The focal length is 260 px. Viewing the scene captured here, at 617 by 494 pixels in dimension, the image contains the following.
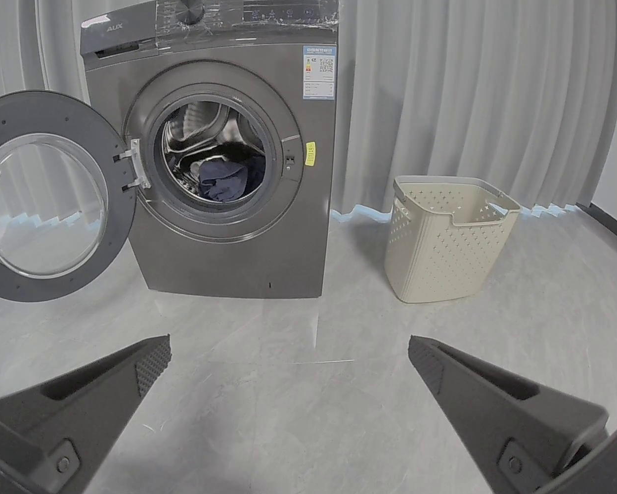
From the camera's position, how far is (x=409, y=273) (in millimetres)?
771

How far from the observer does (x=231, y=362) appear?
0.659 meters

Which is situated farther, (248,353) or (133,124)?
(248,353)

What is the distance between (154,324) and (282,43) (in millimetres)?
844

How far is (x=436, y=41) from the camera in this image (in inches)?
32.71

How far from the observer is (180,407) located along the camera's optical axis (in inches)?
21.17

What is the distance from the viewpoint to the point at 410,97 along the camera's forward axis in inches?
38.24

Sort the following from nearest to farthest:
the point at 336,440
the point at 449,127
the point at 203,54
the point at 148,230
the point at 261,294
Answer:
the point at 203,54
the point at 336,440
the point at 148,230
the point at 261,294
the point at 449,127

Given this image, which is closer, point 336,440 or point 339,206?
point 336,440

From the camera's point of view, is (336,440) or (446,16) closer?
(336,440)

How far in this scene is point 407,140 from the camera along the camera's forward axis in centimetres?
109.3

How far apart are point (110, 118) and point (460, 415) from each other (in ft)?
2.443

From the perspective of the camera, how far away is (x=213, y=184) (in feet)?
2.256

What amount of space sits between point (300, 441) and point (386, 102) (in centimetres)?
123.5

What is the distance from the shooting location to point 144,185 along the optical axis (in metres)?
0.576

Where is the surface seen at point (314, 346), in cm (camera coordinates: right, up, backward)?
(2.0, -28.2, -71.8)

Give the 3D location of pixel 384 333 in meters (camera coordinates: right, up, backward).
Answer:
(0.230, -0.262, -0.758)

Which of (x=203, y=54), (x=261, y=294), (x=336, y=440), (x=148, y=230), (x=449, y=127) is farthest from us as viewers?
(x=449, y=127)

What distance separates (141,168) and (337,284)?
71.8 cm

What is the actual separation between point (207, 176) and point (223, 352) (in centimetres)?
50.2

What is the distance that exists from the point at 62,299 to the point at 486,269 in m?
1.528

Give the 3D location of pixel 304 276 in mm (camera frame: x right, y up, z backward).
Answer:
(-13, -88, -781)

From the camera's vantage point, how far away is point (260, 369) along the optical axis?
2.132 feet
